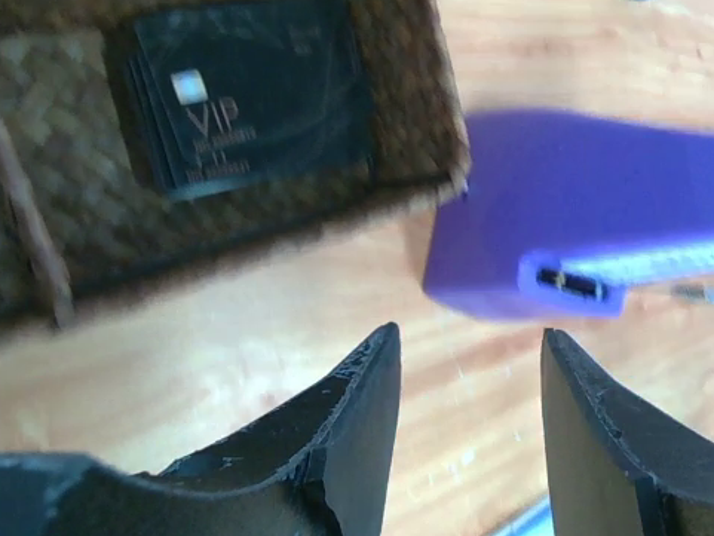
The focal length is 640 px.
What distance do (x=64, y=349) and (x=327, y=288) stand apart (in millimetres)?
110

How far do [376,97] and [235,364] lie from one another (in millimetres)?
137

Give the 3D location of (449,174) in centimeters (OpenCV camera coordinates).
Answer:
(3.8, -3.8, 25.7)

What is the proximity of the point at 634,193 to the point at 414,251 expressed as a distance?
124 mm

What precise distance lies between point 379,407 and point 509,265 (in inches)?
7.84

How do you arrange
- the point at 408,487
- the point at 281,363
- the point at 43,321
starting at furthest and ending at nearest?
the point at 408,487 > the point at 281,363 > the point at 43,321

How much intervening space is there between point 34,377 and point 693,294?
1.430 feet

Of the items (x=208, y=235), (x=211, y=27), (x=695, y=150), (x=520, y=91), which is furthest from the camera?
(x=520, y=91)

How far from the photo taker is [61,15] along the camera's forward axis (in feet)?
0.77

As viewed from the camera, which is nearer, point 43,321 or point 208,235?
point 43,321

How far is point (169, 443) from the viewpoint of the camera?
283 millimetres

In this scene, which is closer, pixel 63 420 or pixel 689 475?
pixel 689 475

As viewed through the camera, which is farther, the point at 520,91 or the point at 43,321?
the point at 520,91

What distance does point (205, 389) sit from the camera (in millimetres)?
289

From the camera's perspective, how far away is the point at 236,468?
2.89 inches

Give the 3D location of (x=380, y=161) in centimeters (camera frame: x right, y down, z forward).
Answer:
(1.2, -5.1, 30.9)

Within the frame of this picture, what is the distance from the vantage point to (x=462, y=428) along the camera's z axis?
357mm

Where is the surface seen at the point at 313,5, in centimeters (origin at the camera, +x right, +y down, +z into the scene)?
(-1.7, -11.2, 27.9)

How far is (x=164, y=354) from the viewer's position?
281mm

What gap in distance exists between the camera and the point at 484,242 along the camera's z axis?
30.9 centimetres

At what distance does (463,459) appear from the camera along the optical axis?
35.9 cm

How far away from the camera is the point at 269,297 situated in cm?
30.2

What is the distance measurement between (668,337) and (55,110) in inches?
16.21
